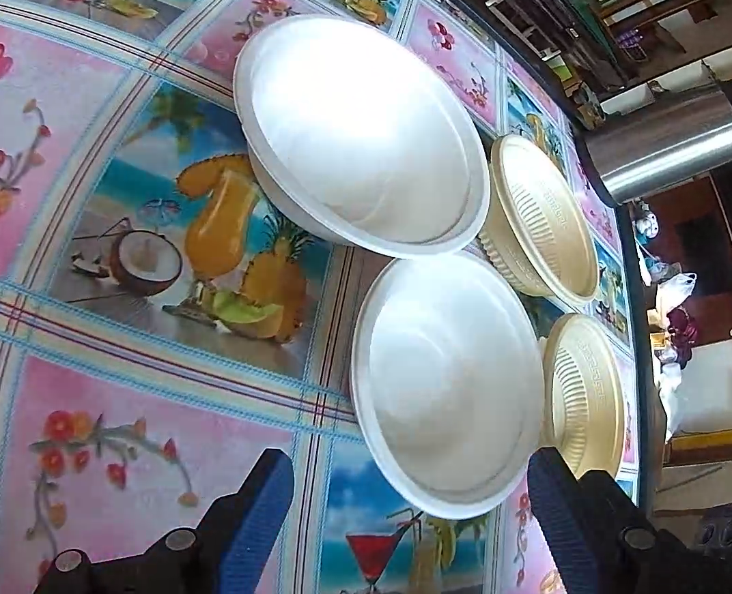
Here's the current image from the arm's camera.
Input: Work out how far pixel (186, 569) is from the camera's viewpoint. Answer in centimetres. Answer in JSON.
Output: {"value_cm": 6.3}
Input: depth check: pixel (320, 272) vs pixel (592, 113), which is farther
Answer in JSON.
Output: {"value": "pixel (592, 113)"}
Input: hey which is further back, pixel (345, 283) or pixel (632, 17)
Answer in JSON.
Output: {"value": "pixel (632, 17)"}
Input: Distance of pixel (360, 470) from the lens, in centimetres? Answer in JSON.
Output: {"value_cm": 19.5}
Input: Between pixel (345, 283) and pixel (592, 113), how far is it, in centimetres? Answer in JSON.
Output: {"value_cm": 207.5}
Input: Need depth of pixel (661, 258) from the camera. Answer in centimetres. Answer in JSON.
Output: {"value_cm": 206.7}
